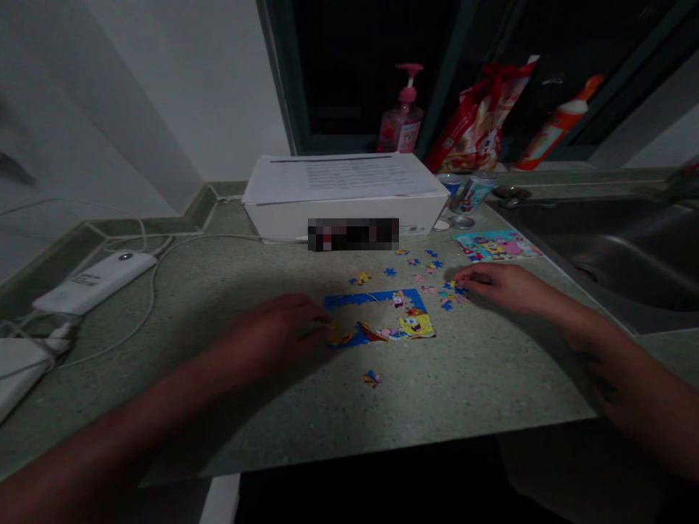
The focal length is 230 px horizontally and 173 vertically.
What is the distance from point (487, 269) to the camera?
32.5cm

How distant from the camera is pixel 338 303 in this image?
35.5 centimetres

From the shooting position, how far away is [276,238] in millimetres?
421

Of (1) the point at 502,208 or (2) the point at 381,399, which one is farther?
(1) the point at 502,208

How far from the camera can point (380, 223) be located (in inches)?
16.49

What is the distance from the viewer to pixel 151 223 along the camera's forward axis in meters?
0.43

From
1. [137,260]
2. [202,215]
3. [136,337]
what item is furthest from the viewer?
[202,215]

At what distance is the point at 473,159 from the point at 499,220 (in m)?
0.20

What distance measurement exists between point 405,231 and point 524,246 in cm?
24.7

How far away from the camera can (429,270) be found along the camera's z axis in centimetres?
40.4

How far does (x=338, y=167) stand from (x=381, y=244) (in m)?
0.23

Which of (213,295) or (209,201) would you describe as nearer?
(213,295)

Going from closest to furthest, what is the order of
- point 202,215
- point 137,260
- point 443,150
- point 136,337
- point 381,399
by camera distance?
point 381,399, point 136,337, point 137,260, point 202,215, point 443,150

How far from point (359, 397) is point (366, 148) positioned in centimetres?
79.3

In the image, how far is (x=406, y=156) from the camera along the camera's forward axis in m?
0.49

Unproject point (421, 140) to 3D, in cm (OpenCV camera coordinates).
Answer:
(19.9, -44.1, 61.3)

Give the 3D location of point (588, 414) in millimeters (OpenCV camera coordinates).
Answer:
(273, 229, 252)

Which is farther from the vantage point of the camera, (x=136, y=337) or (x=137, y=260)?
(x=137, y=260)

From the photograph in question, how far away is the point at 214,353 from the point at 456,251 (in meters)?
0.43

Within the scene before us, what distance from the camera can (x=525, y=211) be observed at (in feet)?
1.79

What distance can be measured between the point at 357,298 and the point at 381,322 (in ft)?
0.20

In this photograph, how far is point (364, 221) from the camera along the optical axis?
1.359ft

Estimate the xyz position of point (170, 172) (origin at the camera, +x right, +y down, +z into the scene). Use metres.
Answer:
(-0.343, -0.226, 0.438)
